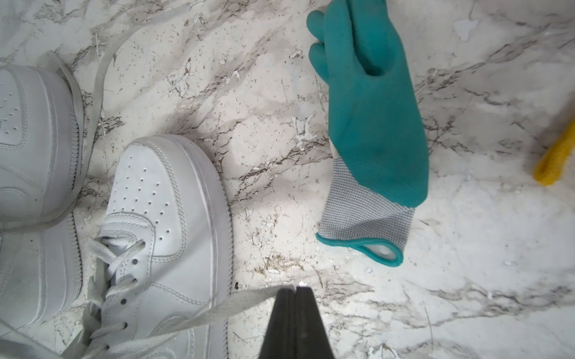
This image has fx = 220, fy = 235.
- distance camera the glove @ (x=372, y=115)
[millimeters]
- 147 mm.
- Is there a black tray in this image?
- No.
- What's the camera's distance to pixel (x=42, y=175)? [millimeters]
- 260 mm.
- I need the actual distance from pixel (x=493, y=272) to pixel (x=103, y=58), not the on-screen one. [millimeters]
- 430 mm.
